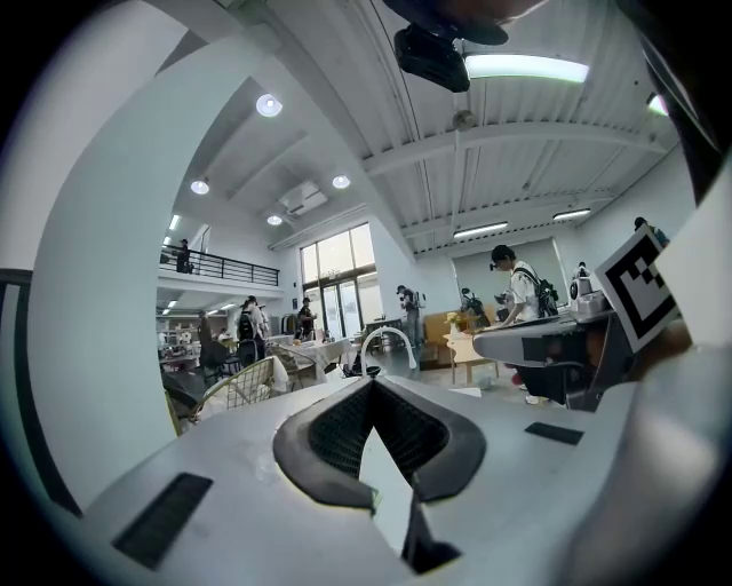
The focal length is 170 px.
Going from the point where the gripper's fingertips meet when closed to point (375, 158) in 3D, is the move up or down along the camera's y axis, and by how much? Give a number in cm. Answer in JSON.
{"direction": "up", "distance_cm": 148.0}

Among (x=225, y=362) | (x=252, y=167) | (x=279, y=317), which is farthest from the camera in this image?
(x=279, y=317)

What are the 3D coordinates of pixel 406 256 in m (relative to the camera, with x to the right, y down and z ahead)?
(0.956, -0.920, 4.392)

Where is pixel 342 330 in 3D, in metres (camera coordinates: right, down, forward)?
(-0.953, 1.331, 5.912)

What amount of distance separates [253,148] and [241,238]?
10.127ft

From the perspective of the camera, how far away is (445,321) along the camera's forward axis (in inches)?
169.55

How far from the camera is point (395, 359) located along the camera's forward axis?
10.429 ft

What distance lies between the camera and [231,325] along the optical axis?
16.430 ft

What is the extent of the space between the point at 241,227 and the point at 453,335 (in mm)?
7035

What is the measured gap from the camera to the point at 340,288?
6122mm

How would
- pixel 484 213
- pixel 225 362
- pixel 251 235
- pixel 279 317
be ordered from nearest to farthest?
pixel 225 362
pixel 484 213
pixel 251 235
pixel 279 317

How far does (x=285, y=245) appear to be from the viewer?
21.424 ft

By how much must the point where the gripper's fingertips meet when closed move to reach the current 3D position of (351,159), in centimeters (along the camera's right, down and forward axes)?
(-17.8, -130.0, 127.6)

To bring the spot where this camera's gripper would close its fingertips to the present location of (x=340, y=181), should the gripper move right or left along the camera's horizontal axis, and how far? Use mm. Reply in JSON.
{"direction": "left", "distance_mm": 827}

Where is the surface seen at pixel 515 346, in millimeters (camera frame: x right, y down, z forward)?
(128, 48, 122)

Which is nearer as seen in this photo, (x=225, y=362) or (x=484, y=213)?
(x=225, y=362)

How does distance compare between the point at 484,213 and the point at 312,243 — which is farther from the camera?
the point at 312,243

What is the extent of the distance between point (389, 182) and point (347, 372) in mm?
2765

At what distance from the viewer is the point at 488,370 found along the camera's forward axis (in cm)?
218.8

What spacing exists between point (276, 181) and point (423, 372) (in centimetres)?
646.2

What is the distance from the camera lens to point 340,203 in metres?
5.428

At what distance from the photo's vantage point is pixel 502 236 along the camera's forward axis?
159.39 inches

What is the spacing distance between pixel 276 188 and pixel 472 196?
5614 millimetres

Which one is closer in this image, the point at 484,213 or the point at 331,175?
the point at 484,213

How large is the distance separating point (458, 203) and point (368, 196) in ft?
5.190

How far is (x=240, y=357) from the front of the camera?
2.306 metres

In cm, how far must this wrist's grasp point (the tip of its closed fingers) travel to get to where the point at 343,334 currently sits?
601.5
